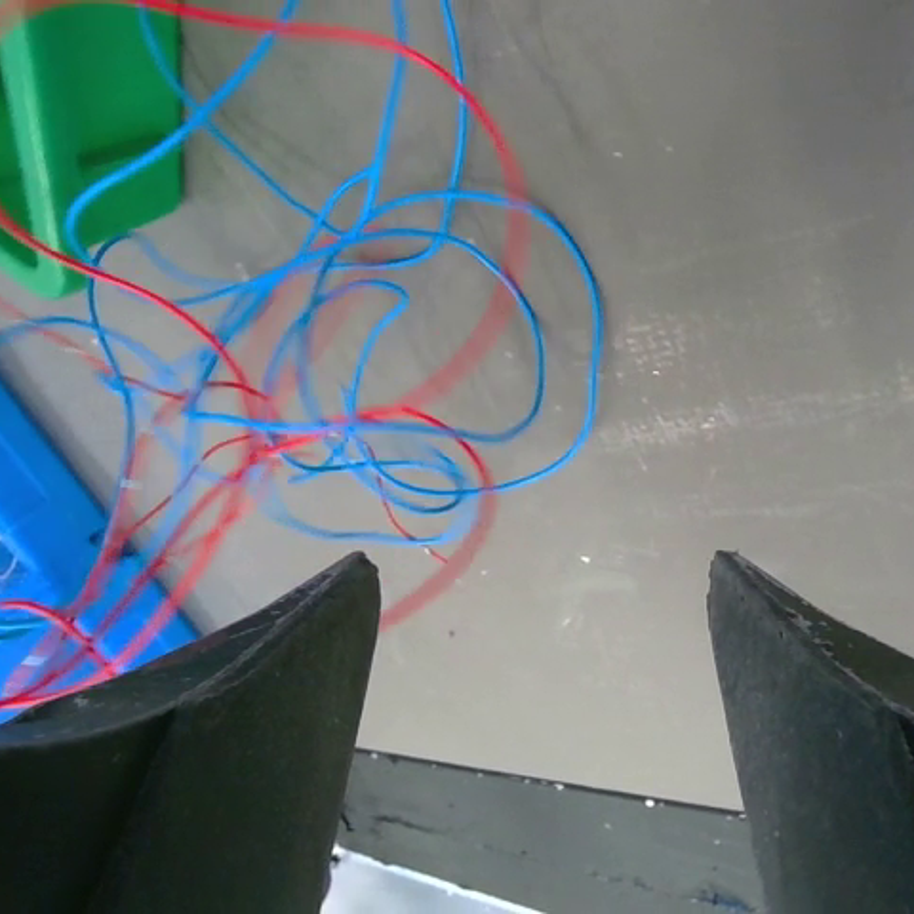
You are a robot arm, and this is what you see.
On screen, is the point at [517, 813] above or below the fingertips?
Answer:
below
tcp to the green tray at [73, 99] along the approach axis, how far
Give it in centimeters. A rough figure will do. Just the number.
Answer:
14
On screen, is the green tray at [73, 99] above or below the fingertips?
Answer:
above
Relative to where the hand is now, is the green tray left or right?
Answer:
left
